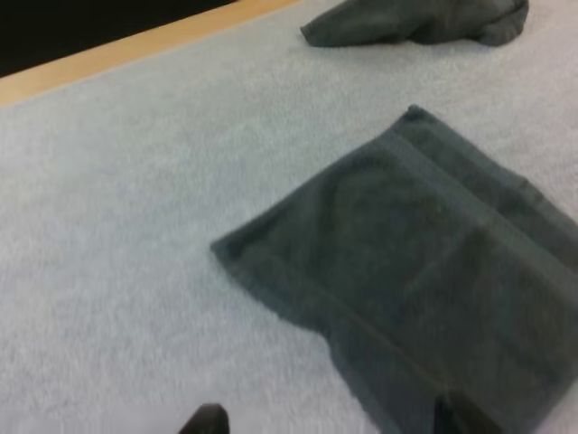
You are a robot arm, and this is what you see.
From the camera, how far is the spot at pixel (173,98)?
46.4 cm
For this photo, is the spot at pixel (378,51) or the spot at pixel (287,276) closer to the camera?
the spot at pixel (287,276)
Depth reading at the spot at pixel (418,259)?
40.6 cm
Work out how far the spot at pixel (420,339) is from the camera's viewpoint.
37.9 cm
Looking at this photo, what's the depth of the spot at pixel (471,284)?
39.7 cm
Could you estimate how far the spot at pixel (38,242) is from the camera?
41.4 cm
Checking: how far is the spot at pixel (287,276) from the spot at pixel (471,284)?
13.3 cm
